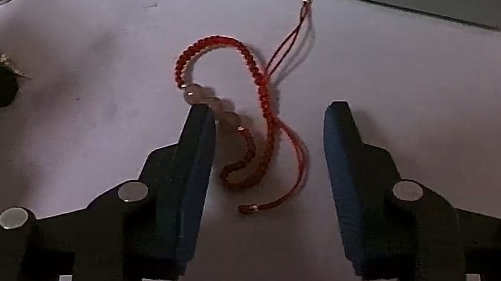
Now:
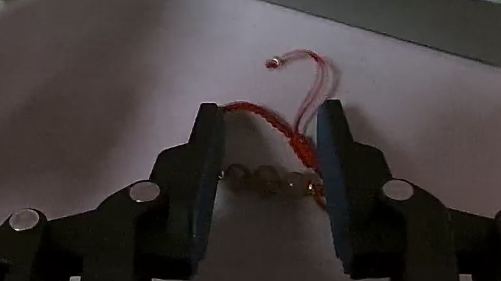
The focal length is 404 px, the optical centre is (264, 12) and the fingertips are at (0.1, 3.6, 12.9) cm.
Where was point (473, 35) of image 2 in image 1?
out of view
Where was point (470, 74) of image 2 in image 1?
[463, 37]
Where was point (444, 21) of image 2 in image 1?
out of view
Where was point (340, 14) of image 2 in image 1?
out of view
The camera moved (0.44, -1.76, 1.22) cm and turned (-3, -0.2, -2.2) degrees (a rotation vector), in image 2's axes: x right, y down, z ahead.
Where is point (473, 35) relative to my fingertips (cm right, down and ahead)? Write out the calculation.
Match in image 1: out of view, so can't triangulate
Depth by eye: about 12.2 cm
Right of the camera: about 7.0 cm
Down from the camera: about 0.7 cm
From the fingertips = (right, down, depth) - fingertips = (7.0, 0.7, 12.2) - (0.1, 3.6, 12.9) = (6.9, -2.9, -0.7) cm
Between the fingers? no
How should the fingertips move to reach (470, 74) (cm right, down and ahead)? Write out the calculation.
Match in image 1: (463, 37)
Lens distortion: noticeable, but triangulation still works here
With the camera's turn undone = (463, 37) rotated by (3, 0.2, 2.2) degrees = (464, 23)
Disparity in y = 23 - 74 = -51 px
Pixels from centre = 23 - 12 = 11 px
Depth = (focal length * move down - pixels from centre * move ahead) / disparity = (404 * (-1.76) - 11 * 1.22) / (-51) = (-711.04 - 13.42) / (-51) = -724.46 / (-51) = 14.2 cm
Right of the camera: about 8.1 cm
Down from the camera: about 2.4 cm
From the fingertips = (right, down, depth) - fingertips = (8.1, 2.4, 14.2) - (0.1, 3.6, 12.9) = (8.0, -1.2, 1.3) cm
Between the fingers? no
